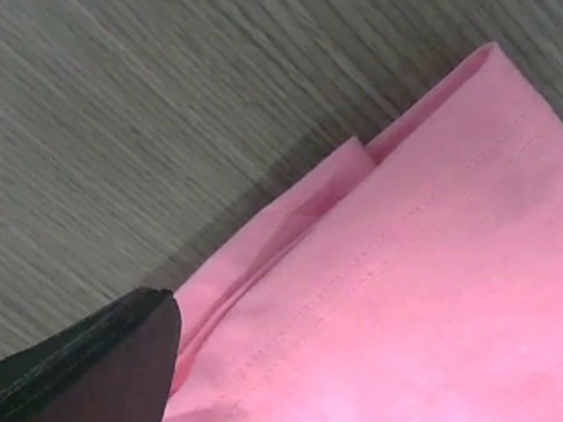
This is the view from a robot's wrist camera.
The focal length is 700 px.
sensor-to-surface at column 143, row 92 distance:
7 inches
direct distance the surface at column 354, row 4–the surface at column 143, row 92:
2 inches
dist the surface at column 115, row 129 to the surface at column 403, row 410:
4 inches
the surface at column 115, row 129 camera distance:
7 inches
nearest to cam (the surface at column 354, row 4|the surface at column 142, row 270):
the surface at column 354, row 4
